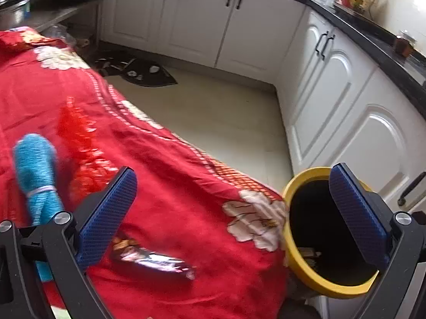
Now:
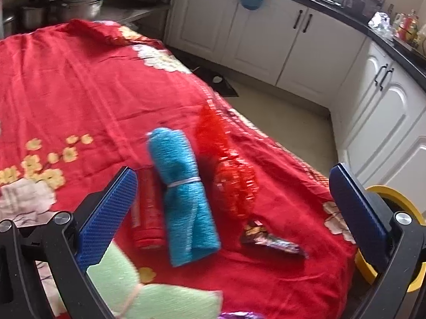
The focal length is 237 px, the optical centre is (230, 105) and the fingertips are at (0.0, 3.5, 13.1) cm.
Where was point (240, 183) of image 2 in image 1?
[90, 190]
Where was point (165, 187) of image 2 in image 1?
[25, 197]
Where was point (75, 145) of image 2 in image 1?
out of view
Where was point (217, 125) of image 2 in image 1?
[74, 124]
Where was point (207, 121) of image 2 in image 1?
[64, 121]
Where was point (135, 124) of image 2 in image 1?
[18, 133]
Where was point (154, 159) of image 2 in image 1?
[16, 169]
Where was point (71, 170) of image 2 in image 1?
out of view
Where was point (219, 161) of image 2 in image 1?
[79, 165]
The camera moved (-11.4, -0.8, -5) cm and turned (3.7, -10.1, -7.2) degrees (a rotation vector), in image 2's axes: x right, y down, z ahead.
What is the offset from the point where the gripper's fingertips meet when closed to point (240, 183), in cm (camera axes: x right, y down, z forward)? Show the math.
Same point in image 1: (90, 190)
Lens distortion: too large to triangulate
Estimated depth ≈ 24.6 cm
Right of the camera ≈ 1.1 cm
Down from the camera ≈ 8.4 cm
From the fingertips = (right, down, depth) - fingertips = (1.1, 8.4, 24.6) - (0.0, 3.5, 13.1) = (1.1, 4.9, 11.5) cm
Is that point where the fingertips would close? no
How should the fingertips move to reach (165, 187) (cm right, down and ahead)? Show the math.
Same point in image 1: (25, 197)
Lens distortion: too large to triangulate
Estimated depth ≈ 23.7 cm
Right of the camera ≈ -6.9 cm
Down from the camera ≈ 8.8 cm
From the fingertips = (right, down, depth) - fingertips = (-6.9, 8.8, 23.7) - (0.0, 3.5, 13.1) = (-6.9, 5.3, 10.6) cm
Is that point where the fingertips would close? no
